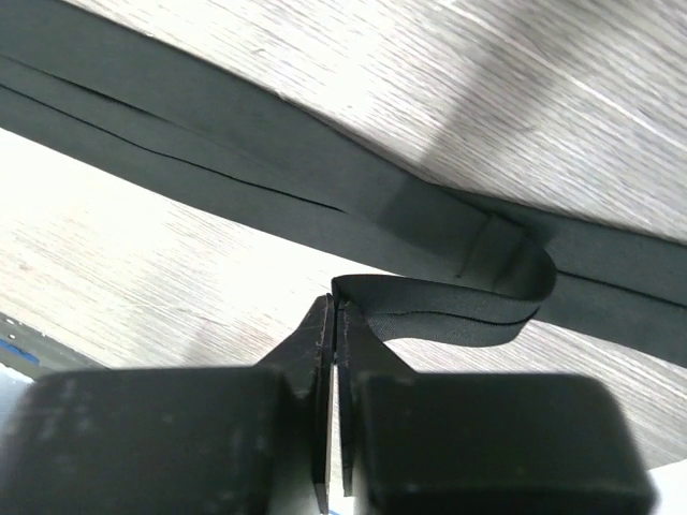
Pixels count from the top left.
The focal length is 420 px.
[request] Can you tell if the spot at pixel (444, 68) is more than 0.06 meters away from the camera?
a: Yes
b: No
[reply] a
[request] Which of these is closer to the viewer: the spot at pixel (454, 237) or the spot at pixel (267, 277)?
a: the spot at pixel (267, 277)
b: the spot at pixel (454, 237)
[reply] b
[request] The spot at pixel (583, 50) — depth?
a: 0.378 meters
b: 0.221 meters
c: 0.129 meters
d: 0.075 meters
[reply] c
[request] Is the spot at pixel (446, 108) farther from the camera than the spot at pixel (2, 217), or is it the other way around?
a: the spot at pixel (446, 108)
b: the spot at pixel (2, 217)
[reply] b
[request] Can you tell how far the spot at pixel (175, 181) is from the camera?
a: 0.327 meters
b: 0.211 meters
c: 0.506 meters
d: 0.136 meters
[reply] b
